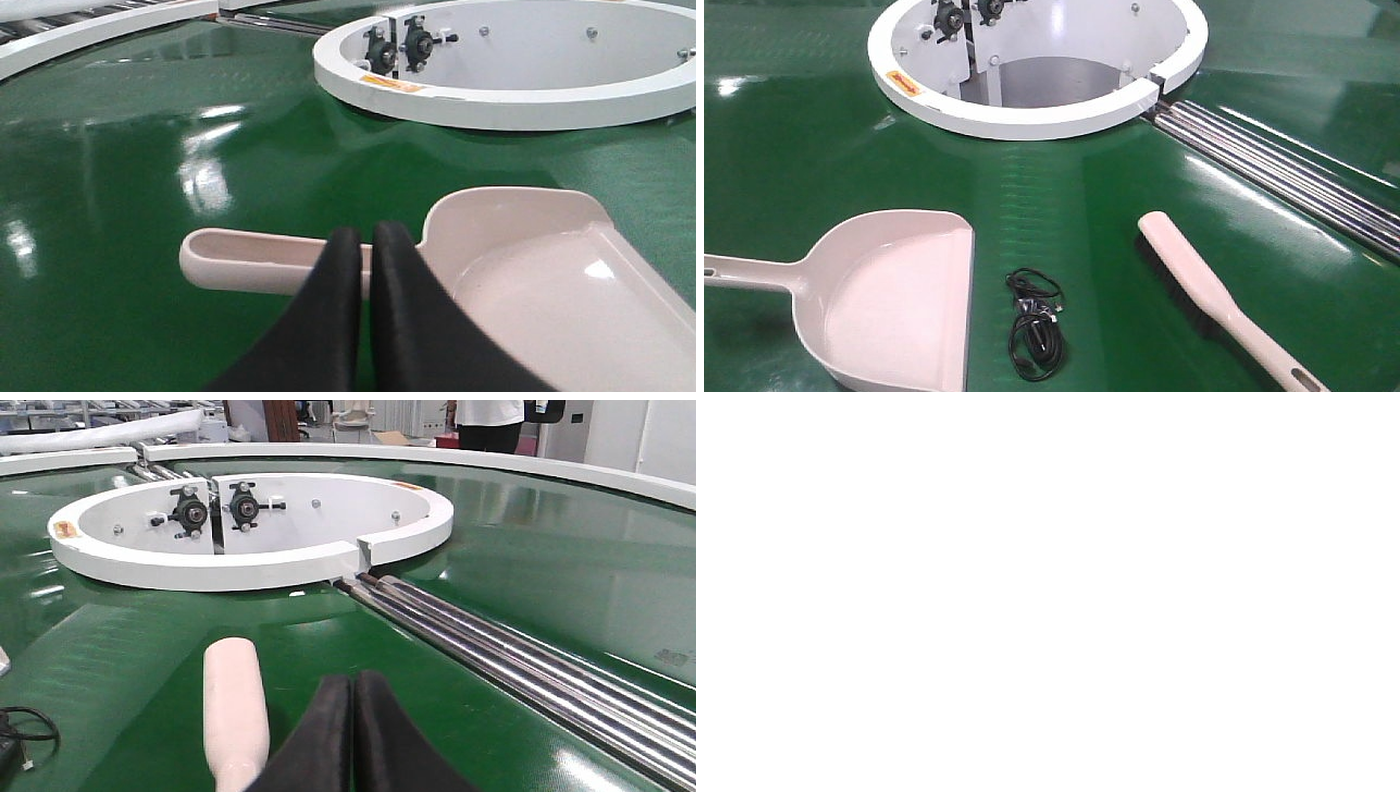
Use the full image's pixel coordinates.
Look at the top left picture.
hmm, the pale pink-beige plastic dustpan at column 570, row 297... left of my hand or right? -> right
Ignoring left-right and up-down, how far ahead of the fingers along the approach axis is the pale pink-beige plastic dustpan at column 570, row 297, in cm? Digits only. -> 19.9
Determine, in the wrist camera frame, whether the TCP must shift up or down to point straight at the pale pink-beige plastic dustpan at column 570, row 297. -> down
